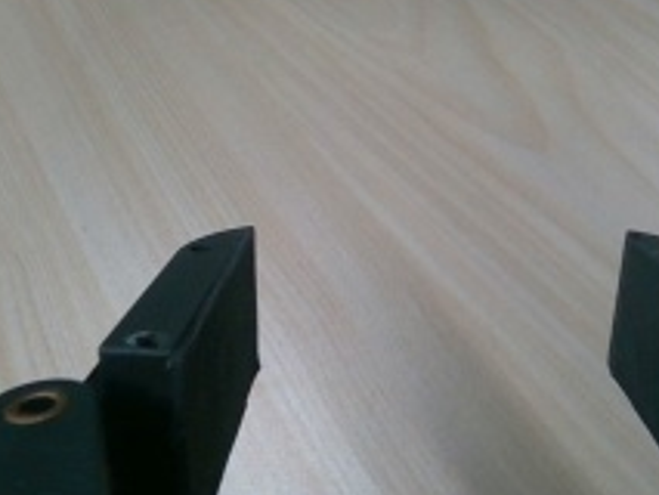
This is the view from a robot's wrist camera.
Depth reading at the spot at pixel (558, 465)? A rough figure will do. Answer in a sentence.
Its depth is about 15 centimeters.
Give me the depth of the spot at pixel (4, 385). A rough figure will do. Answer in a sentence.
Its depth is about 21 centimeters.
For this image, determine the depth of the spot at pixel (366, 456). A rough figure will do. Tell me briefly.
Maybe 17 centimeters.
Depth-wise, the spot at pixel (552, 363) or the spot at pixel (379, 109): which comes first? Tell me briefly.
the spot at pixel (552, 363)
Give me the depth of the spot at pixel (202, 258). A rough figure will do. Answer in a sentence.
It's 9 centimeters away.
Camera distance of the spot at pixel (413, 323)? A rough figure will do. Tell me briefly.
Roughly 18 centimeters.
